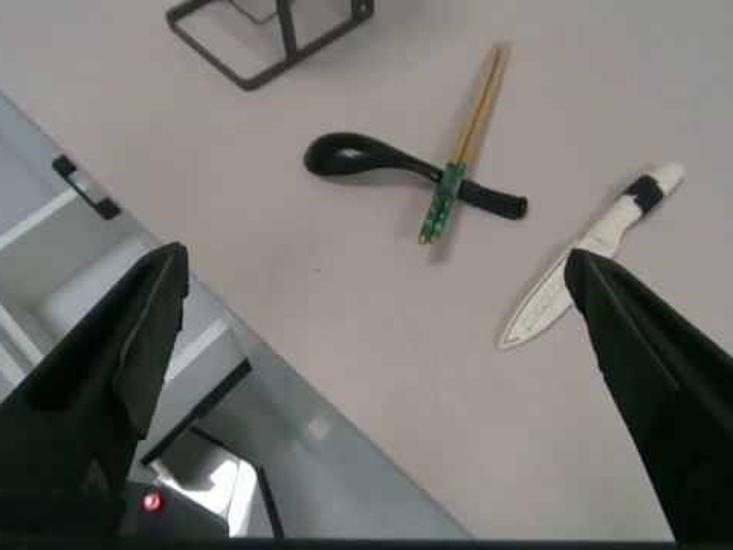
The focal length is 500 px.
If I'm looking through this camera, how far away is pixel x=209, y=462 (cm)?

The depth is 80.5 cm.

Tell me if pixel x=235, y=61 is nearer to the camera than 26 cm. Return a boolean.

False

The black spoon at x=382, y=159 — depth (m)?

About 0.362 m from the camera.

